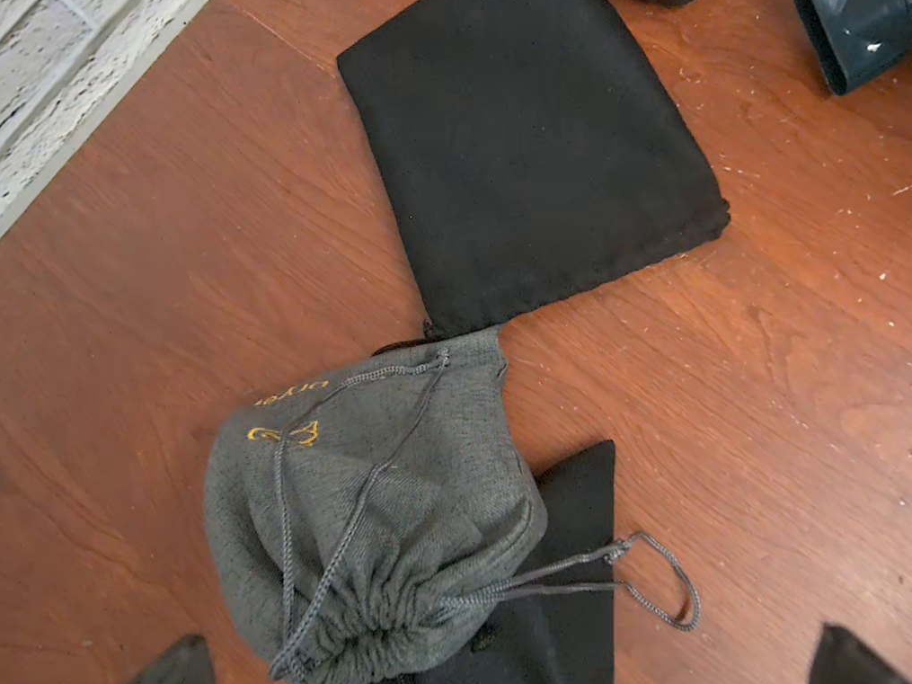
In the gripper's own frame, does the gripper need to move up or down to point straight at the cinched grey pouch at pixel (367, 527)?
down
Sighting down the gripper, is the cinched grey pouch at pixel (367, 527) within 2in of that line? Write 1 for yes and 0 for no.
0
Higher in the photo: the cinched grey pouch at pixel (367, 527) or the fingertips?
the cinched grey pouch at pixel (367, 527)
